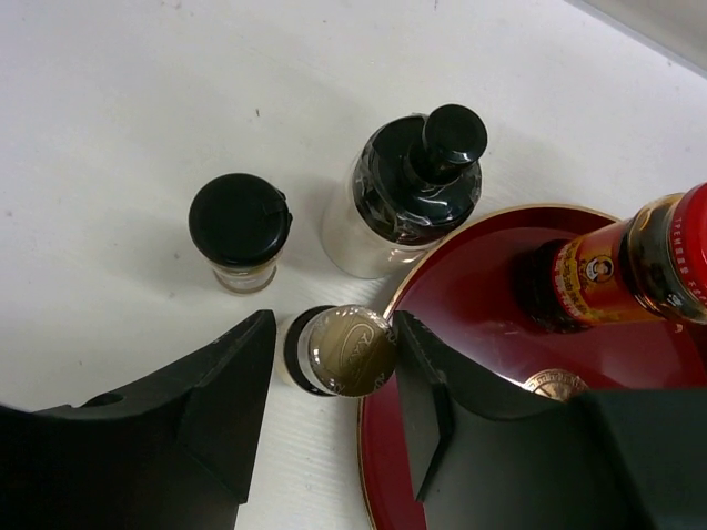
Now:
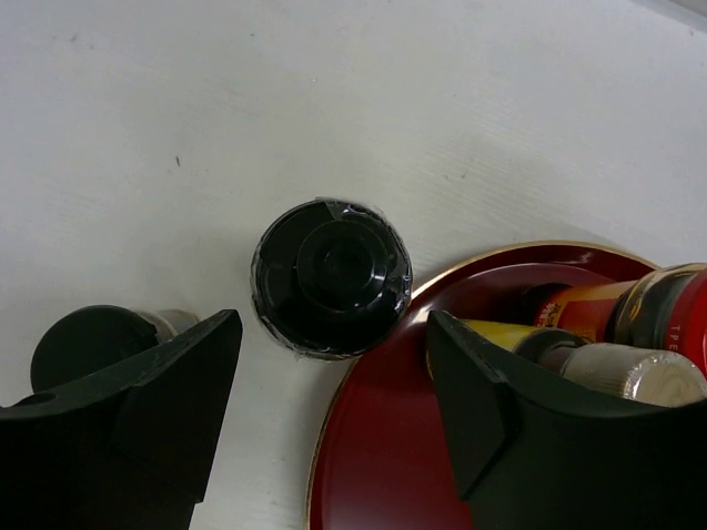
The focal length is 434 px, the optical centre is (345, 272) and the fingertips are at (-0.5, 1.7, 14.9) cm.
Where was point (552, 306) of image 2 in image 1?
[567, 247]
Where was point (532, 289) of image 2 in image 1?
[544, 244]
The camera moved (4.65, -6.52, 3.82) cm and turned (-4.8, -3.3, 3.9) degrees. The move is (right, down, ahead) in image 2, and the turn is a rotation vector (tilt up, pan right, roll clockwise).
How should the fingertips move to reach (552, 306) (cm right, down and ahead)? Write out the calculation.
Match in image 1: (567, 247)
Lens distortion: small
Without the rotation = (567, 247) rotated by (4.8, 3.3, -3.9) degrees = (598, 192)
Shift in y = 192 - 306 = -114 px
Pixels from centre = 192 - 272 = -80 px
Depth = (focal length * move down - pixels from centre * move ahead) / shift = (434 * (-6.52) - (-80) * 3.82) / (-114) = (-2829.68 - (-305.6)) / (-114) = -2524.08 / (-114) = 22.1 cm
Right of the camera = (x - centre x) * depth / focal length = (552 - 345) * 22.1 / 434 = 10.5 cm
Down from the camera = (y - centre y) * depth / focal length = (306 - 272) * 22.1 / 434 = 1.7 cm
Offset = (right, down, depth) - fingertips = (10.5, 1.7, 22.1) - (-0.5, 1.7, 14.9) = (11.0, 0.0, 7.2) cm
Would the fingertips close on that exact spot? no
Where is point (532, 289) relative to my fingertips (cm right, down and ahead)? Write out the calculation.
Match in image 1: (544, 244)
Lens distortion: small
Without the rotation = (544, 244) rotated by (4.8, 3.3, -3.9) degrees = (574, 191)
Shift in y = 191 - 289 = -98 px
Pixels from centre = 191 - 272 = -81 px
Depth = (focal length * move down - pixels from centre * move ahead) / shift = (434 * (-6.52) - (-81) * 3.82) / (-98) = (-2829.68 - (-309.42)) / (-98) = -2520.26 / (-98) = 25.7 cm
Right of the camera = (x - centre x) * depth / focal length = (532 - 345) * 25.7 / 434 = 11.1 cm
Down from the camera = (y - centre y) * depth / focal length = (289 - 272) * 25.7 / 434 = 1.0 cm
Offset = (right, down, depth) - fingertips = (11.1, 1.0, 25.7) - (-0.5, 1.7, 14.9) = (11.6, -0.7, 10.8) cm
Would the fingertips close on that exact spot? no
